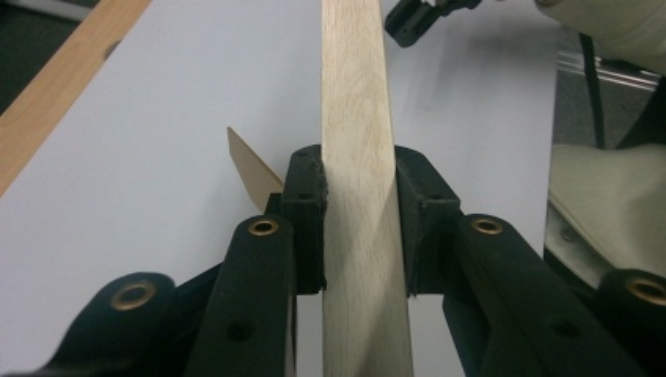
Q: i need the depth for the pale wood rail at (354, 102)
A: Somewhere near 11.0 cm.
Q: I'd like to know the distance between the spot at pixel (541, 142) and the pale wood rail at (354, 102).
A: That's roughly 31.3 cm.
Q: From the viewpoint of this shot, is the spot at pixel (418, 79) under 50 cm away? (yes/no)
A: Yes.
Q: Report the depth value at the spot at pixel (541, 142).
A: I'd say 34.6 cm.
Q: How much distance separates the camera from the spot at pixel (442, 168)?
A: Estimated at 33.5 cm.
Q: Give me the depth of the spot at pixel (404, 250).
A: It's 9.3 cm away.
